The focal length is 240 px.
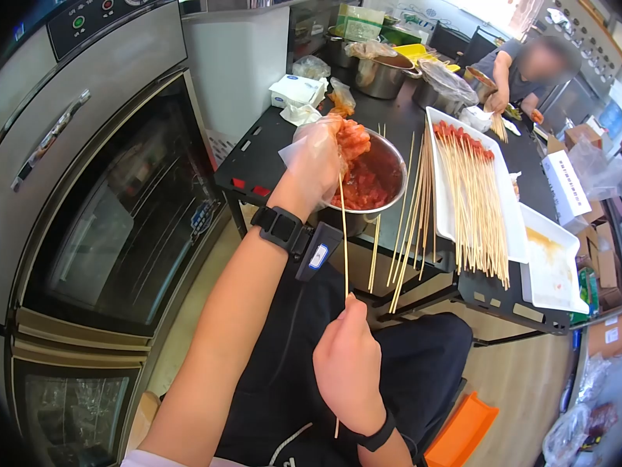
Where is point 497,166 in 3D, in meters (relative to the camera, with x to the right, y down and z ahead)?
(0.486, -0.177, 0.466)

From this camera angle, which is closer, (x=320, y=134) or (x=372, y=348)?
(x=372, y=348)

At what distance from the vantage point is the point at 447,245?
1.284ft

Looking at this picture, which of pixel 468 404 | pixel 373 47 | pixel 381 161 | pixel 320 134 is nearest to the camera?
pixel 320 134

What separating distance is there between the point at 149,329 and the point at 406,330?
27.67 inches

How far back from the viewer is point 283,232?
0.239 m

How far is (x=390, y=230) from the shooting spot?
0.395m

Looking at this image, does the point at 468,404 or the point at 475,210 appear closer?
the point at 475,210

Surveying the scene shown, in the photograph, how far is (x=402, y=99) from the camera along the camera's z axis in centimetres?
60.4

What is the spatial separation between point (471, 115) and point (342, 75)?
1.426 ft

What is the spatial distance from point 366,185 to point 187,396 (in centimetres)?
38.7

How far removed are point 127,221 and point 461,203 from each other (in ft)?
2.328

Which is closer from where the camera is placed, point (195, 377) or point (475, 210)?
point (195, 377)

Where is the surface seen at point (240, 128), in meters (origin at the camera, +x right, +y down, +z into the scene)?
(-0.178, -0.261, 0.542)

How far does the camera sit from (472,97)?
470mm

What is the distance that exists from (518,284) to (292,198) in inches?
20.04

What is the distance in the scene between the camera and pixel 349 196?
342mm

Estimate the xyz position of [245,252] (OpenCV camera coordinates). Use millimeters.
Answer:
(-64, 18, 230)

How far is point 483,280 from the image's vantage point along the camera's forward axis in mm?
368

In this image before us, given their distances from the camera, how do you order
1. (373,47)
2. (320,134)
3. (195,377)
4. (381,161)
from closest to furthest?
(195,377) < (320,134) < (381,161) < (373,47)

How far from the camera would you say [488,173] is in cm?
46.6

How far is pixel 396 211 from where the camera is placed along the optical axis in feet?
1.355

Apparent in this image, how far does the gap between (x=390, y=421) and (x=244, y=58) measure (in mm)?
627
